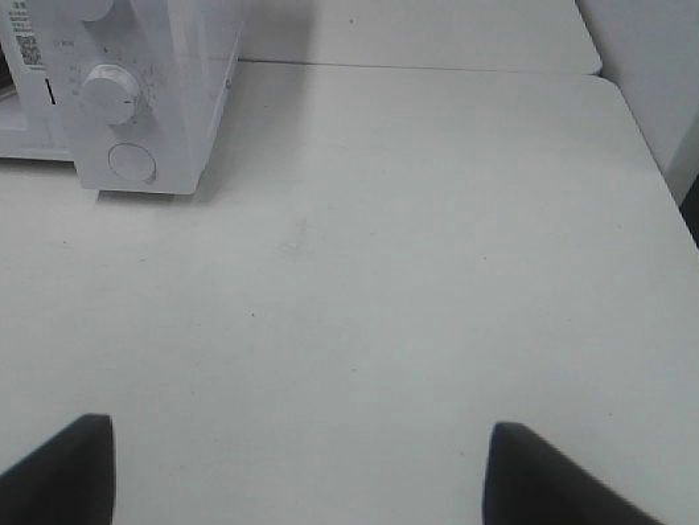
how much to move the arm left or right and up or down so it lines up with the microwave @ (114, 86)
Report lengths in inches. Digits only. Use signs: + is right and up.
(-4.7, 1.7)
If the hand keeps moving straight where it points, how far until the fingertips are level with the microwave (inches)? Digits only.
14.2
